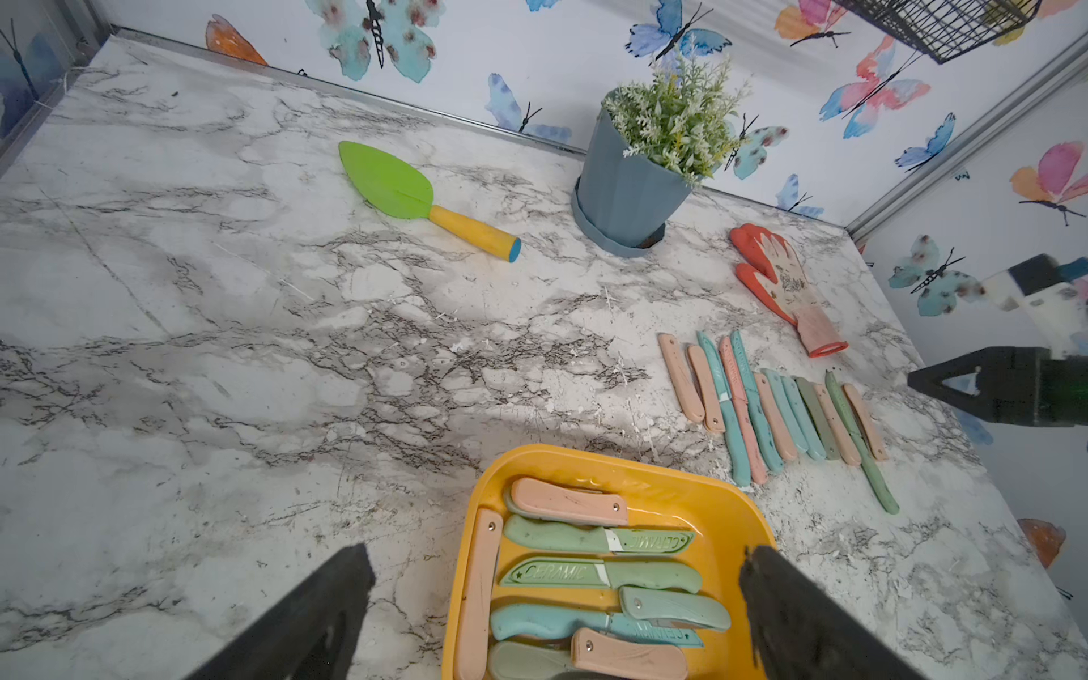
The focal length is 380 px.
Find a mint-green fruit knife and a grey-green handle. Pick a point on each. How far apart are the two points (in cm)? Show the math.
Mint-green fruit knife: pixel (534, 534), depth: about 28.6 cm
Grey-green handle: pixel (663, 574), depth: about 28.9 cm
Gap across the image: about 10.2 cm
Depth gap = 28.9 - 28.6 = 0.3 cm
Total distance = sqrt(gap across the image^2 + depth gap^2) = sqrt(10.2^2 + 0.3^2) = 10.2 cm
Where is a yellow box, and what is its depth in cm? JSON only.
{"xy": [670, 499], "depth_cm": 31.6}
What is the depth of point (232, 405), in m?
0.268
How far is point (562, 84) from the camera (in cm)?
51.2
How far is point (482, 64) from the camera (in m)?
0.481
